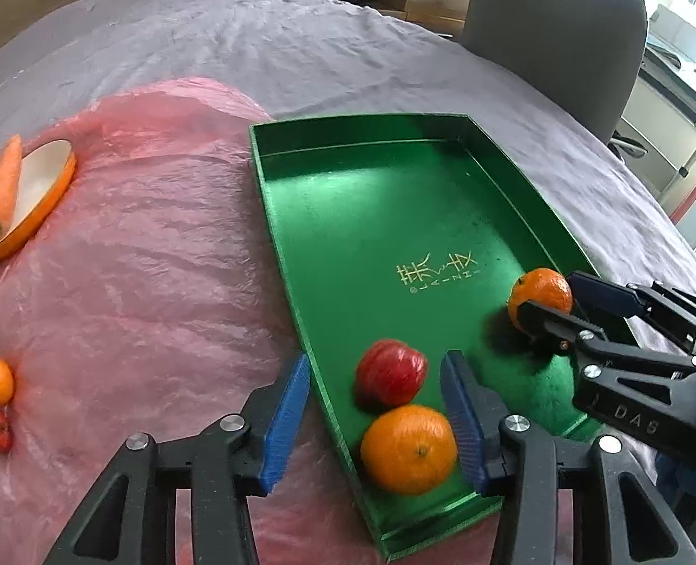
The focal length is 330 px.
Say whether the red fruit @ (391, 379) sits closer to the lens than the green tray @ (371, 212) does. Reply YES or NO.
YES.
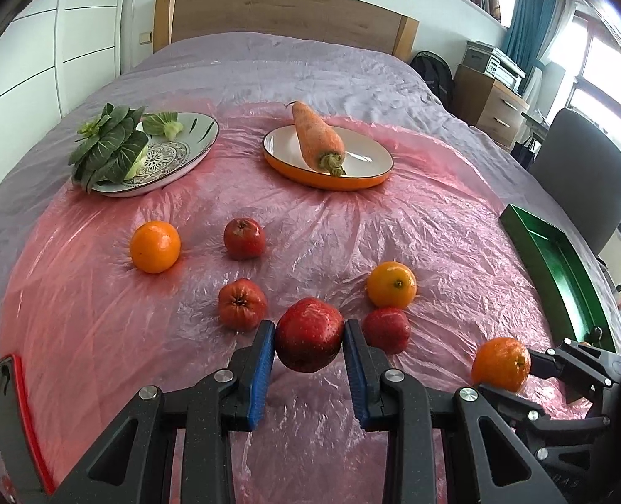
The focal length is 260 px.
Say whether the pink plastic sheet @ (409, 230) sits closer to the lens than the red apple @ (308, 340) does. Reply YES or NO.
NO.
